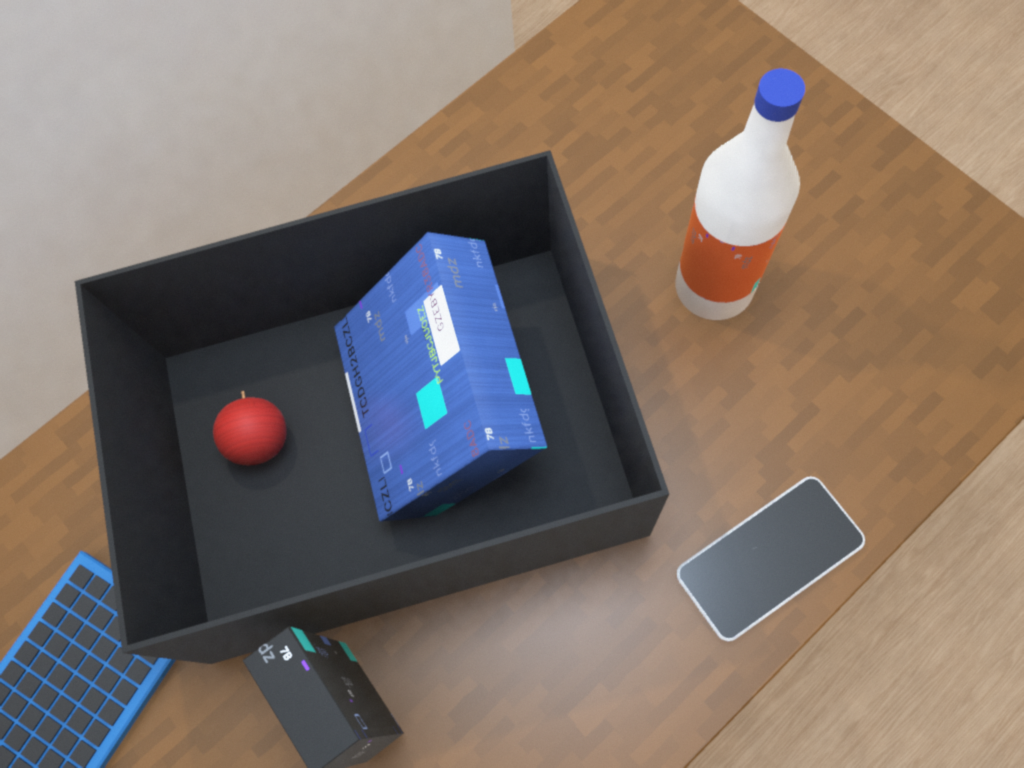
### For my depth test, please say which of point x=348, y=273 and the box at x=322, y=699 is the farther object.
Point x=348, y=273

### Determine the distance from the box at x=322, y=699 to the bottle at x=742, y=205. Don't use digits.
Eighteen inches

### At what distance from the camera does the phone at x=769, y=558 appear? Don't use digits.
Thirty-one inches

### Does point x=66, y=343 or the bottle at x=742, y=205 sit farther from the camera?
Point x=66, y=343

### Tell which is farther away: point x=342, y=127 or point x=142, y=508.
Point x=342, y=127

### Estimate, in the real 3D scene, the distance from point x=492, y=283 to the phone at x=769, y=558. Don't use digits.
Thirteen inches

